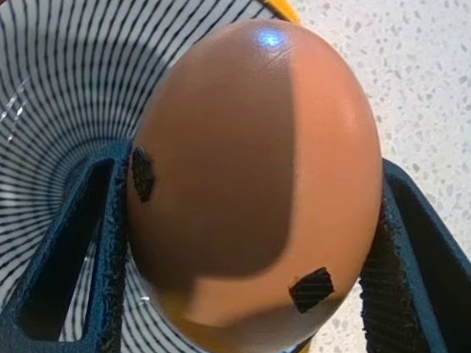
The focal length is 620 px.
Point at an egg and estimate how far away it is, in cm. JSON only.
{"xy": [256, 158], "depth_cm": 8.9}
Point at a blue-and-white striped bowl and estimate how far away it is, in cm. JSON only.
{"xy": [69, 48], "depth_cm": 17.3}
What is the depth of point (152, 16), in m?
0.18
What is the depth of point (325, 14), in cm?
26.0
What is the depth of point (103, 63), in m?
0.18
